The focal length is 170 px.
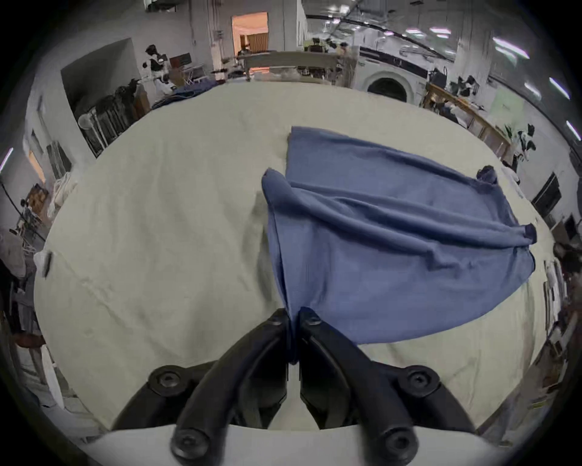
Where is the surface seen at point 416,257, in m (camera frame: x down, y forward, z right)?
(0.028, 0.171, 0.150)

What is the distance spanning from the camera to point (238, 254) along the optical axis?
158 mm

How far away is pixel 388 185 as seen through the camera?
218 millimetres

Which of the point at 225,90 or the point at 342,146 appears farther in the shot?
the point at 225,90

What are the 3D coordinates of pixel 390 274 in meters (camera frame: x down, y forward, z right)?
(0.044, 0.163, 0.107)

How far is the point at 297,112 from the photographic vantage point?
0.345 metres

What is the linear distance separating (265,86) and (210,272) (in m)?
0.768

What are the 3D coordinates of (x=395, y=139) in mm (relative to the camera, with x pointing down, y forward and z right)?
(-212, 306, 235)

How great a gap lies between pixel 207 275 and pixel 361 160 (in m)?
0.257

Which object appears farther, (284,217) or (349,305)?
(284,217)

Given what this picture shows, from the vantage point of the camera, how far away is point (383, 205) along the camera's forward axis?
20.0cm

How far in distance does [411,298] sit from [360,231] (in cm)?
9.6

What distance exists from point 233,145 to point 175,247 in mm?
189

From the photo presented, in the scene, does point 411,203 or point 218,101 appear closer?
point 411,203

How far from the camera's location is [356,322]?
14.0cm

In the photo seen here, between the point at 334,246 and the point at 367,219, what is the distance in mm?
58

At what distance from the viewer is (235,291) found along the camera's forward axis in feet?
0.460

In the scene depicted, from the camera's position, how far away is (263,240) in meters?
0.167

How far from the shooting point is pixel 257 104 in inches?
14.82

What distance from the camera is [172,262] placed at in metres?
0.148

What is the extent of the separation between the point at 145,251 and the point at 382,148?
383 mm

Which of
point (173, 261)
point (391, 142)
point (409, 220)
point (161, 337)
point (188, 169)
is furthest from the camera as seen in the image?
point (391, 142)

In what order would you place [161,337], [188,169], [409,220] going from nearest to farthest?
[161,337], [409,220], [188,169]
